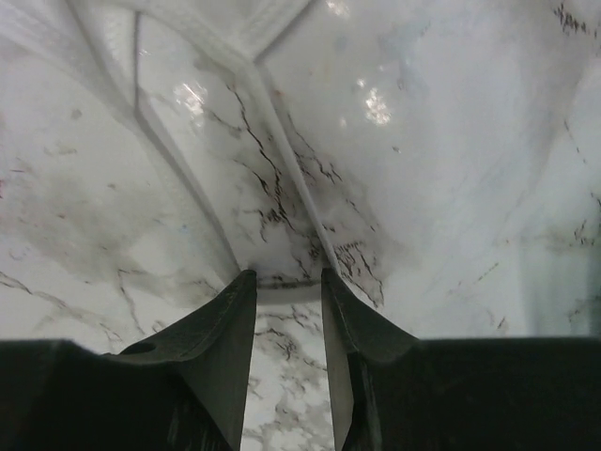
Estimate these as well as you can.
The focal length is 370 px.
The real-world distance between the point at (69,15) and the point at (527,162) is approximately 5.9in.
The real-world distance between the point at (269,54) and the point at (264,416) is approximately 7.6in.
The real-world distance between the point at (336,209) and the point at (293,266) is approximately 1.2in.
